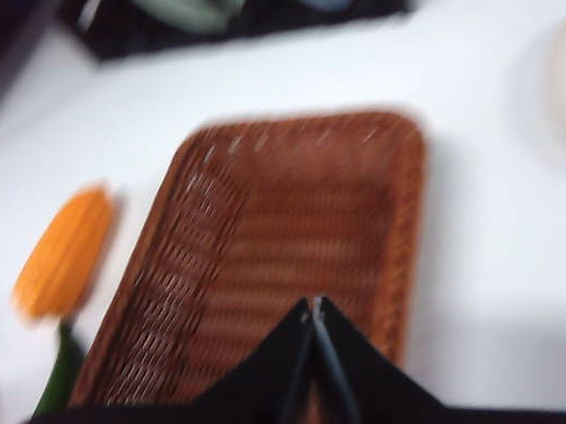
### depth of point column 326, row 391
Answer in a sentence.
The distance from the camera to point column 326, row 391 comes out to 10.4 cm.

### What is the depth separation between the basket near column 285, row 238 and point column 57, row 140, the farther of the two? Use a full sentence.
In this image, point column 57, row 140 is behind the basket near column 285, row 238 by roughly 23.2 cm.

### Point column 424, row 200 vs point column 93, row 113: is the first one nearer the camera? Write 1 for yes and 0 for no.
1

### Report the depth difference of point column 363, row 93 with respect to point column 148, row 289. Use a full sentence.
Compared with point column 148, row 289, point column 363, row 93 is farther from the lens by 10.7 cm.

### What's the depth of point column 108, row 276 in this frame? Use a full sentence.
The camera is separated from point column 108, row 276 by 45.4 cm.

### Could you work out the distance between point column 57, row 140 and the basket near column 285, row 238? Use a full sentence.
The actual distance between point column 57, row 140 and the basket near column 285, row 238 is close to 37.2 cm.

